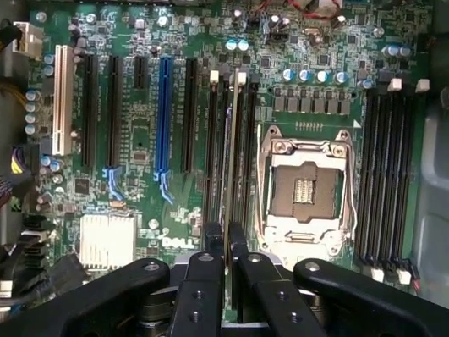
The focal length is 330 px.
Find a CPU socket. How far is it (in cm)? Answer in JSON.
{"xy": [303, 189], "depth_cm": 26.6}
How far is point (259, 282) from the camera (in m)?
0.093
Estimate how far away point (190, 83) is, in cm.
25.9
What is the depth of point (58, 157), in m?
0.275
